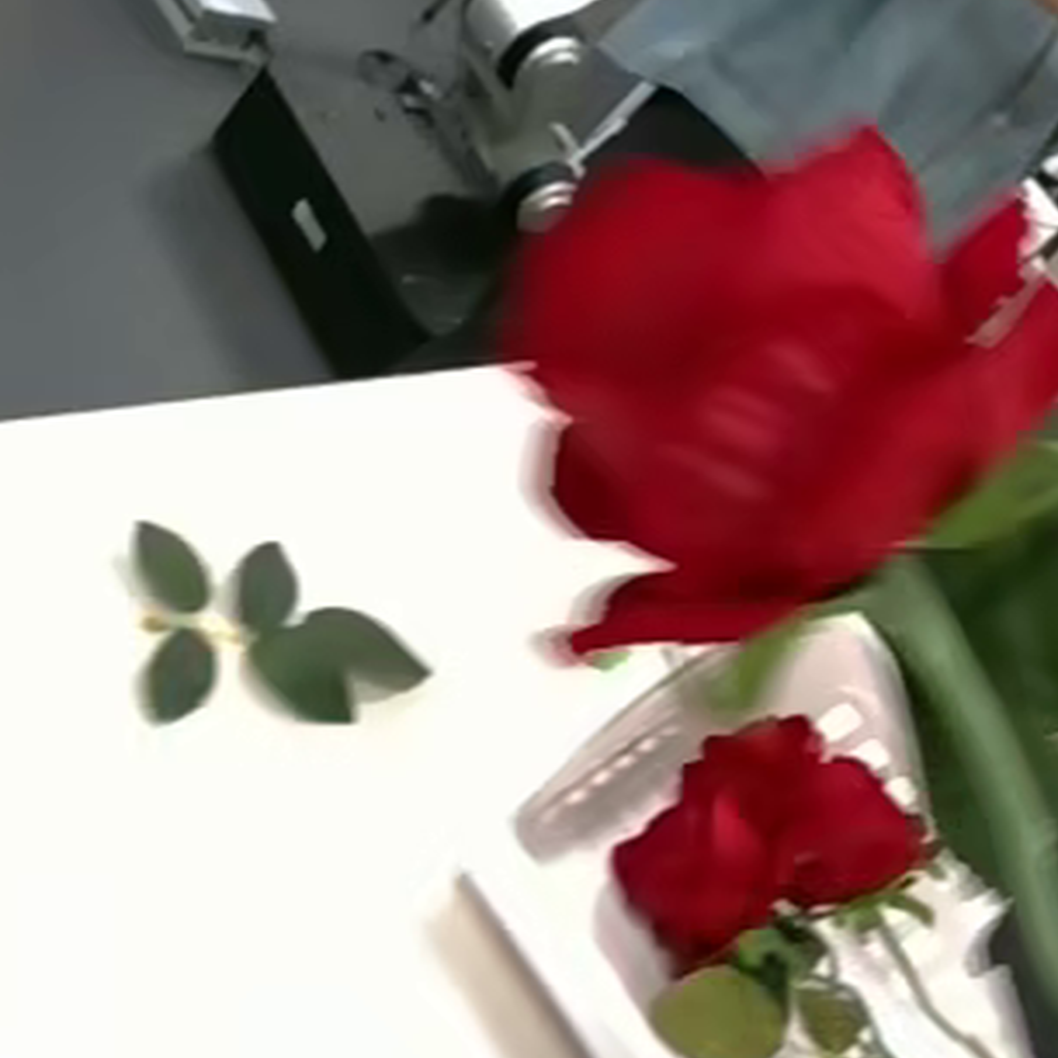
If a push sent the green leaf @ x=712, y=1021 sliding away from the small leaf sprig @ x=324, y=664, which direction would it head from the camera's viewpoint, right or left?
Right.

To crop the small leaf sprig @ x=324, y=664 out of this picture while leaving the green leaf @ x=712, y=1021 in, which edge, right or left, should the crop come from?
Left.

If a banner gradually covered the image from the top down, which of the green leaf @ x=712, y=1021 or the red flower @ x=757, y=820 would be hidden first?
The red flower.

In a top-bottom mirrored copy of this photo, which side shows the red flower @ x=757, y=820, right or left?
Right.

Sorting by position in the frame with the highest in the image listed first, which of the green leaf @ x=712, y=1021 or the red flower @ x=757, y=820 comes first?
The red flower.

